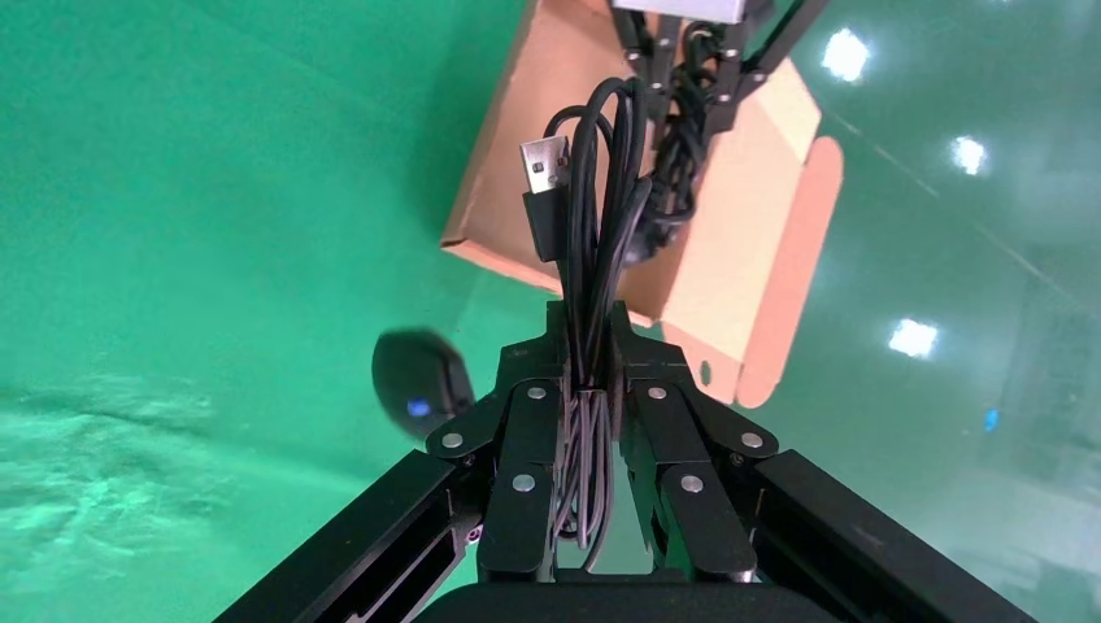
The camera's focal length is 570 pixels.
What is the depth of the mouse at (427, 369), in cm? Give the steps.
Actual span ≈ 6.6 cm
Edges: (380, 402), (455, 351)
Apparent span = √((455 − 380)² + (402 − 351)²) = 91 px
Depth = focal length × actual span ÷ apparent span = 570 × 6.6 ÷ 91 = 41.3 cm
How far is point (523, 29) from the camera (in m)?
0.420
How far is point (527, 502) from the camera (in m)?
0.085
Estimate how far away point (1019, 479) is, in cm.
87.7
